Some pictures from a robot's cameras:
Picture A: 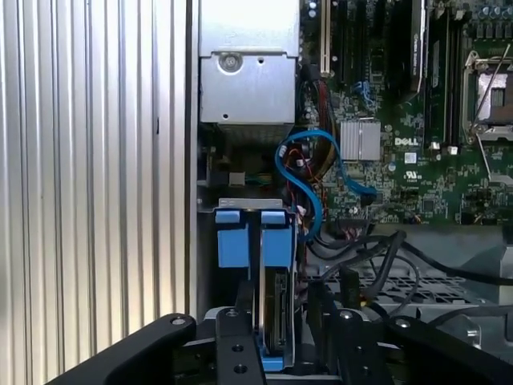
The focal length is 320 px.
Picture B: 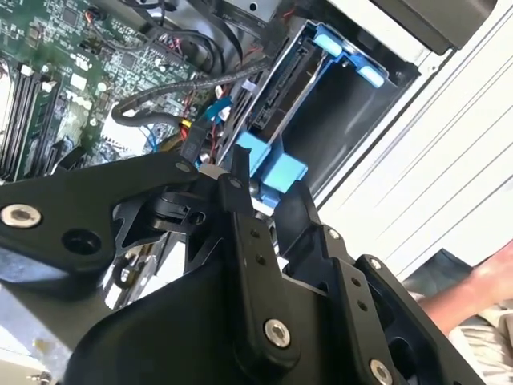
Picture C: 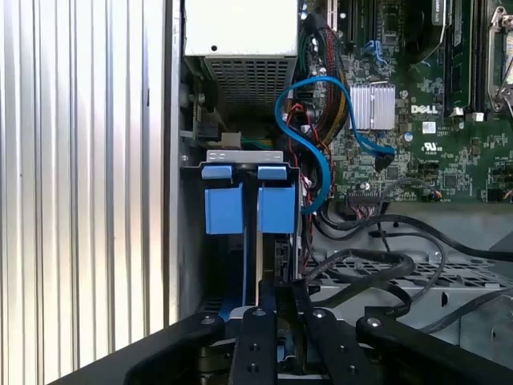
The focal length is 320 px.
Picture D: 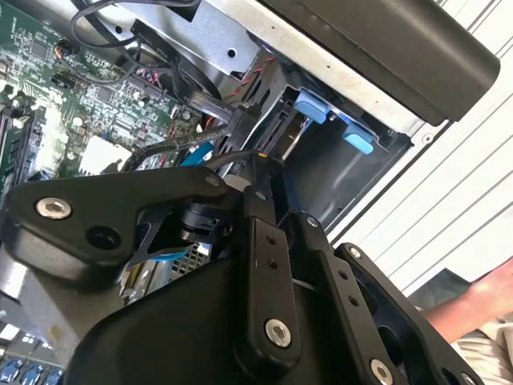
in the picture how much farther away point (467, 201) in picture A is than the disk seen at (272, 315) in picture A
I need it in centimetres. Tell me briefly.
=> My estimate is 13.1 centimetres.
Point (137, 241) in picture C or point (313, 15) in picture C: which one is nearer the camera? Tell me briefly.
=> The closer one is point (313, 15) in picture C.
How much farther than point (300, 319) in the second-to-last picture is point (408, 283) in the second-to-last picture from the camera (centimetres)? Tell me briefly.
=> Point (408, 283) in the second-to-last picture is farther by 14.0 centimetres.
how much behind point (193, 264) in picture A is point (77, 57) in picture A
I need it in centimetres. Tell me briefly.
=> Around 16.0 centimetres deeper.
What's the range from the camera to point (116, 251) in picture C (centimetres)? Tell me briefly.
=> I'd say 34.0 centimetres.
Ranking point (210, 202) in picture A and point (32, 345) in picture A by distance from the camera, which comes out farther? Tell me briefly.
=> That's point (32, 345) in picture A.
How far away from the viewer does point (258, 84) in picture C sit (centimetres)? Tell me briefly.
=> I'd estimate 21.9 centimetres.
